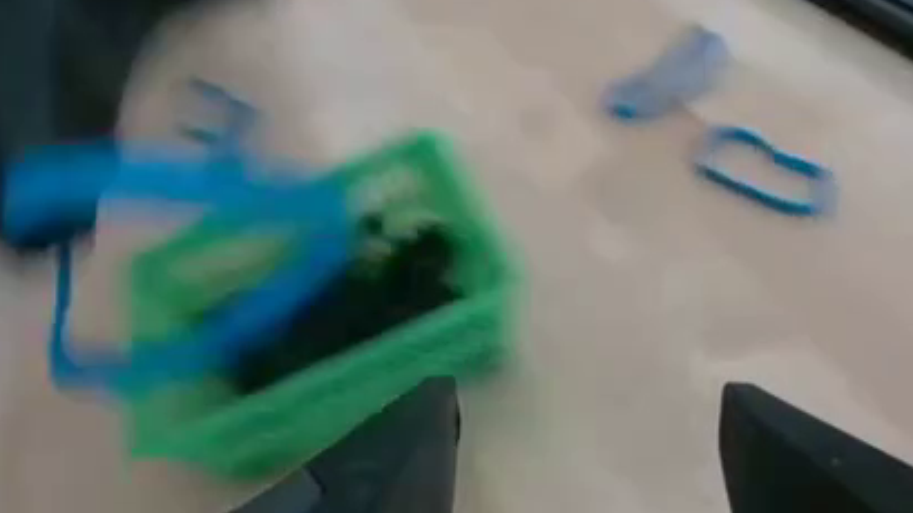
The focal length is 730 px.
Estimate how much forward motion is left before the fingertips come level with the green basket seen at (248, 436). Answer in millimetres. The green basket seen at (248, 436): 126 millimetres.
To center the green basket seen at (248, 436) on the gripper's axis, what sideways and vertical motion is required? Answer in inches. The gripper should go 4.4 inches left and 3.4 inches down.
